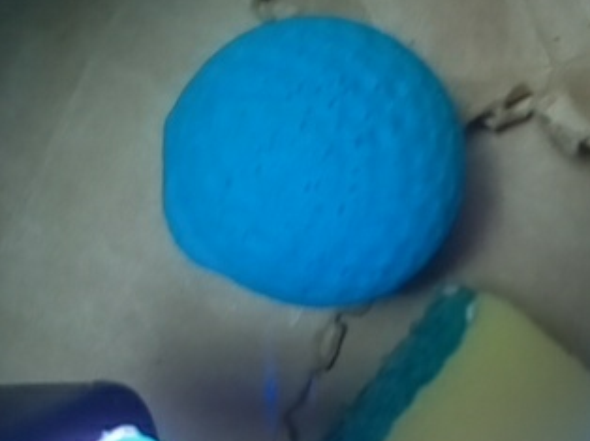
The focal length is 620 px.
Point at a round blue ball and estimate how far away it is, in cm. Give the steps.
Location: (316, 137)
Opposite edges: (164, 161), (463, 161)
Apparent span = 463 − 164 = 299 px
Actual span ≈ 4.0 cm
Depth = focal length × actual span ÷ apparent span = 620 × 4.0 ÷ 299 = 8.3 cm
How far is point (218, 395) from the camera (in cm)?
10.5
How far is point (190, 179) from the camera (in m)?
0.078
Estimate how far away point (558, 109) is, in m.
0.097
